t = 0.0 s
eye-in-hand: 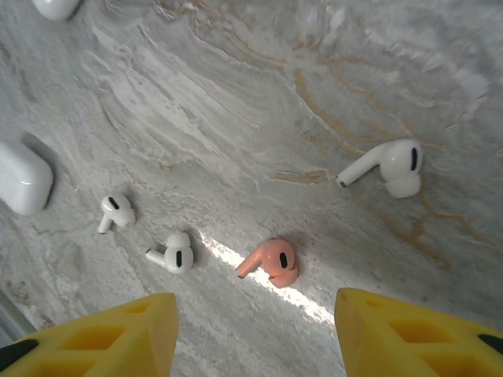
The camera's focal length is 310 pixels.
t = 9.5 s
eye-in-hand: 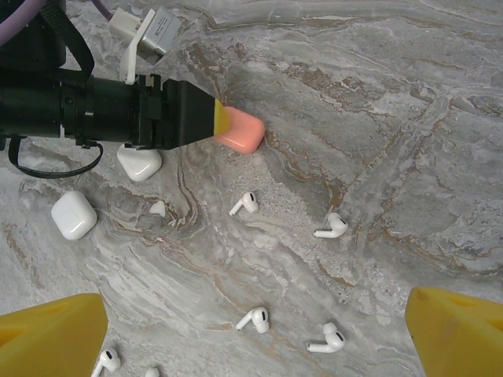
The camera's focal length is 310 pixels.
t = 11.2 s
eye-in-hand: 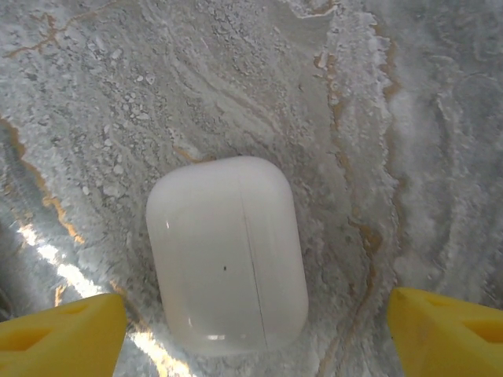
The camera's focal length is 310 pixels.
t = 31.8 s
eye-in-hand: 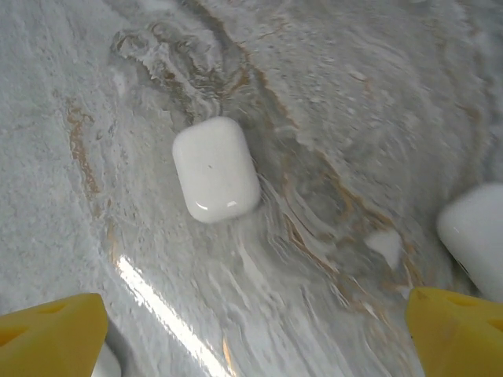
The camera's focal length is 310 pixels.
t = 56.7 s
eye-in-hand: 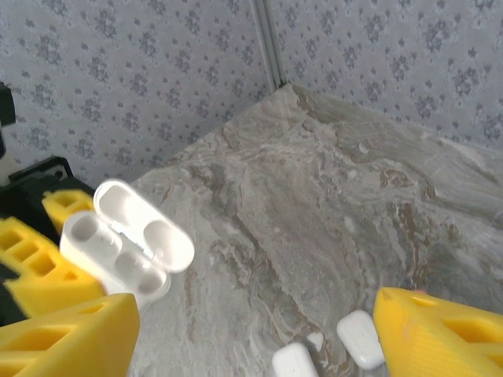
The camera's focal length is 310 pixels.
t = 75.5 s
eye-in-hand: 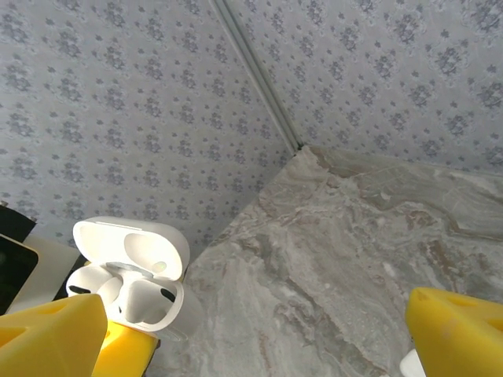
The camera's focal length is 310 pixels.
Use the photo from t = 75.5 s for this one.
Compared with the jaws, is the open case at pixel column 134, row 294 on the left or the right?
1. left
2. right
1.

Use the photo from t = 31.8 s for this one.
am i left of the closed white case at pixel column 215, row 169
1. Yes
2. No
2.

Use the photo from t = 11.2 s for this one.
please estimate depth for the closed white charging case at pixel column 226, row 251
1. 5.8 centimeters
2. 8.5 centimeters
2.

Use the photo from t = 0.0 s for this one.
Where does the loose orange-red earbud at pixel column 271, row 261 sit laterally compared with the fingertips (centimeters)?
0.7 centimeters to the right.

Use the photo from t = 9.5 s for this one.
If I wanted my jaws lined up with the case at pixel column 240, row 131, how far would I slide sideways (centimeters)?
1.6 centimeters to the left.

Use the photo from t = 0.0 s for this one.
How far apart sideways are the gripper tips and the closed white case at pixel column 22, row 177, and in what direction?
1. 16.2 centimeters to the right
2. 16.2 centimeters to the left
2.

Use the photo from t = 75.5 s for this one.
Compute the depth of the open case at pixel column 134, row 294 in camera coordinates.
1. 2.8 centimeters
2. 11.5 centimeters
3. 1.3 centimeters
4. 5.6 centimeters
2.

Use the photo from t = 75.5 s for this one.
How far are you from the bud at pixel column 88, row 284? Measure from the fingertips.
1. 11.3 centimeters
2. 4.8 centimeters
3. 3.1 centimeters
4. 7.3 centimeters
4.

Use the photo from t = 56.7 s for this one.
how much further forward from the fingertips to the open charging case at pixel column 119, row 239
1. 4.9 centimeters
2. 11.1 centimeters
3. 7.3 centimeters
1.

